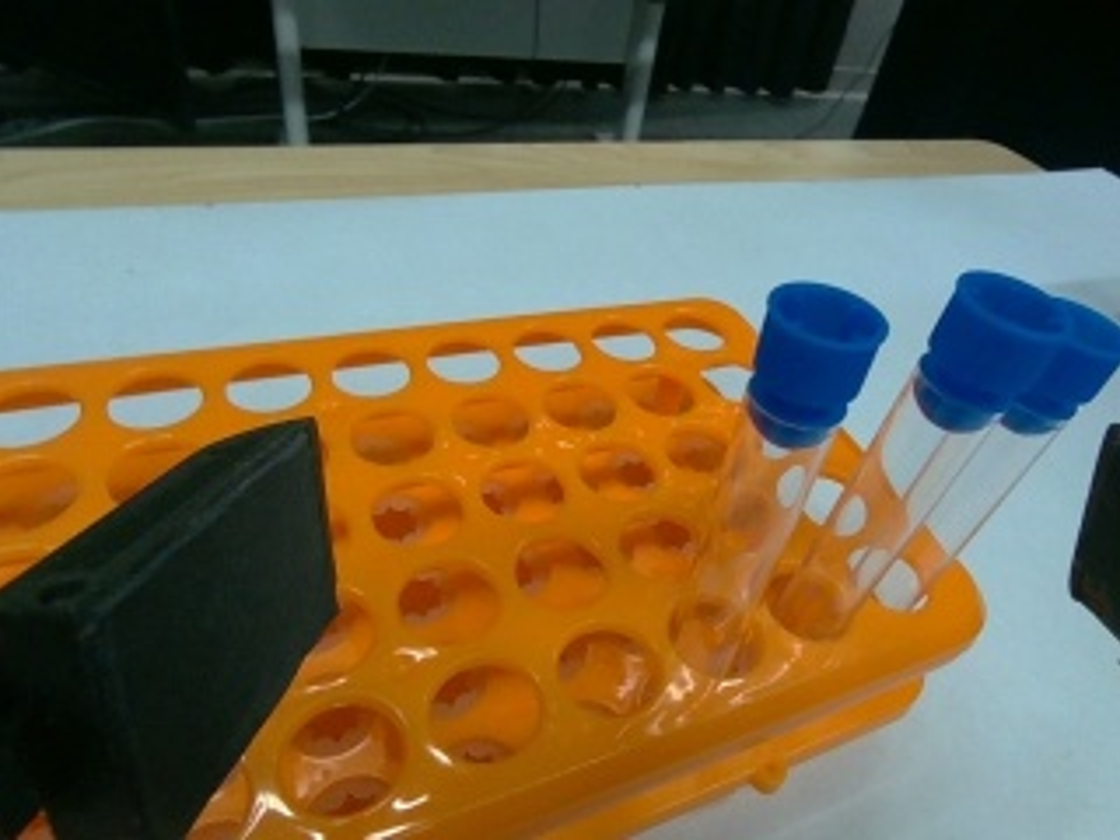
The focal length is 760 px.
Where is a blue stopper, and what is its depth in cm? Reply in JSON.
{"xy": [1097, 348], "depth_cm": 11.6}
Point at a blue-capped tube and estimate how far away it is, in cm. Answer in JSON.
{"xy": [824, 334], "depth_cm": 10.5}
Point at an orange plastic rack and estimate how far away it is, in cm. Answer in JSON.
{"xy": [498, 712], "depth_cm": 12.8}
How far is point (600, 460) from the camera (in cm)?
17.6
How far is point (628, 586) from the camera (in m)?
0.15
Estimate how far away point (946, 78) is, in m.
1.31
